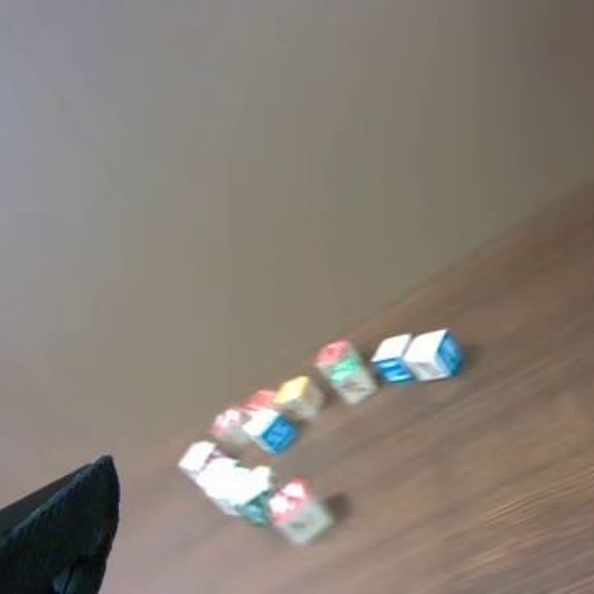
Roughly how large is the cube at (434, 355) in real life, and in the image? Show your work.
Actual size ~ 4.9 cm
Opposite edges: (404, 361), (461, 350)
Size in the image = sqrt((461 - 404)**2 + (361 - 350)**2) = 58 px
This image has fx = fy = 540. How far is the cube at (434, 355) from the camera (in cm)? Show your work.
Distance = focal length * actual size / size in the image = 540 * 4.9 / 58 = 45.6 cm
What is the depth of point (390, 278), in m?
0.632
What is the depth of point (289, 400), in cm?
52.6
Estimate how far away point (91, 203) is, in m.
0.574
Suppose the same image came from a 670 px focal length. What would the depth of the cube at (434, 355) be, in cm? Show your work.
Distance = focal length * actual size / size in the image = 670 * 4.9 / 58 = 56.6 cm
